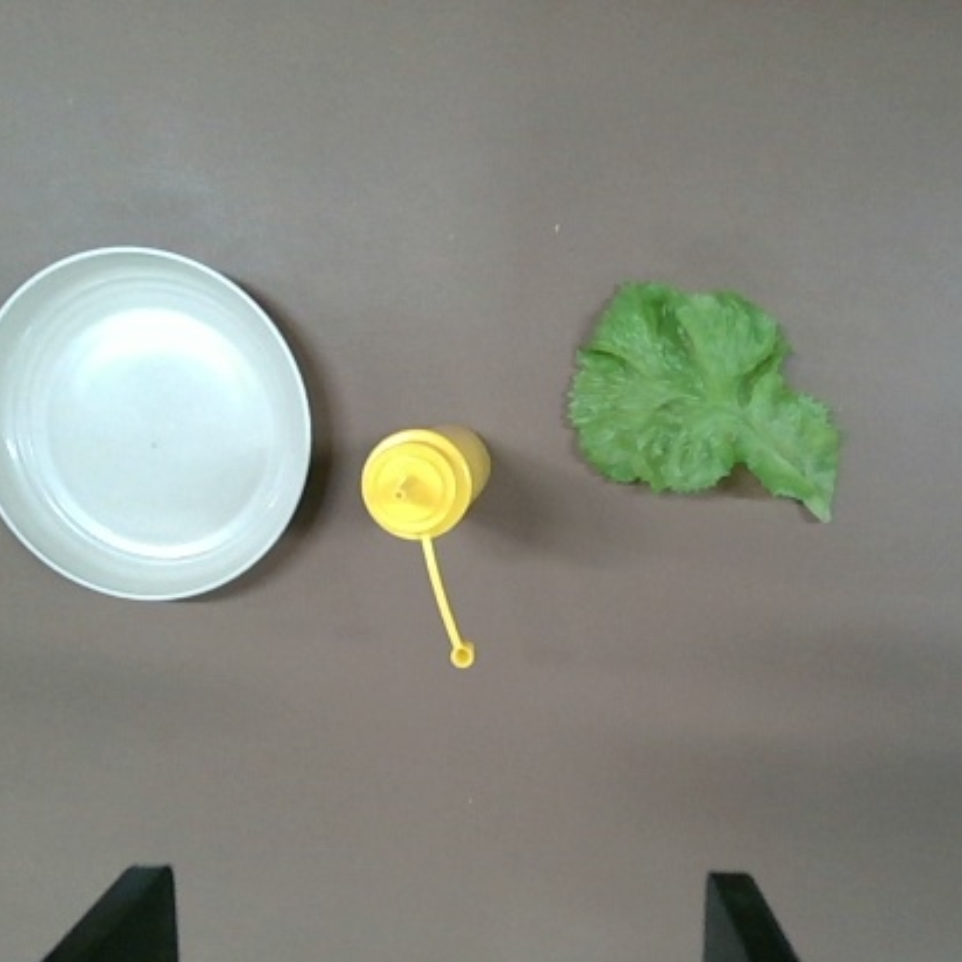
Operator: If the yellow squeeze bottle at (421, 479) tows the green lettuce leaf at (701, 398) behind it, which way is the pair heading in the image, right or left?
Robot: Left.
Operator: To line the green lettuce leaf at (701, 398) up horizontally with the yellow squeeze bottle at (421, 479) in the image, which way should it not slide, left or right?
Robot: Right.
